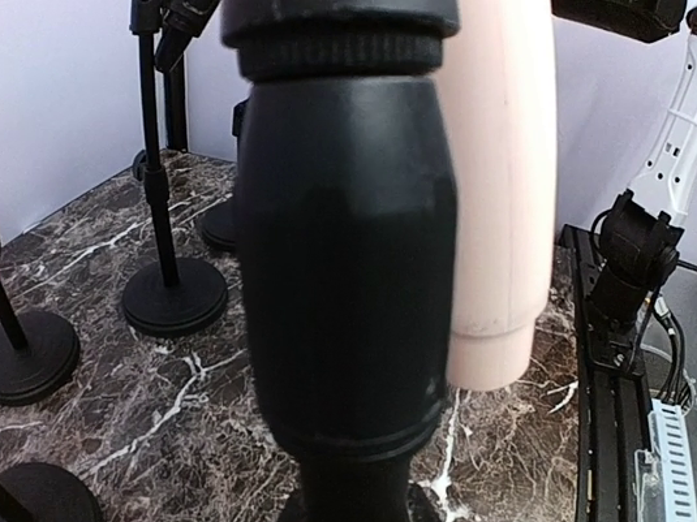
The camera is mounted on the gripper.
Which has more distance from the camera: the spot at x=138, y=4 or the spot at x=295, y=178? the spot at x=138, y=4
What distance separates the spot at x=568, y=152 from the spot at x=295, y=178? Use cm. 66.8 centimeters
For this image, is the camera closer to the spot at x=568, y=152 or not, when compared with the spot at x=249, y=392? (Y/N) N
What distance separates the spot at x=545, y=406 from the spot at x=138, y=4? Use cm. 46.7 centimeters
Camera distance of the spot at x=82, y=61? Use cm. 55.0 centimeters
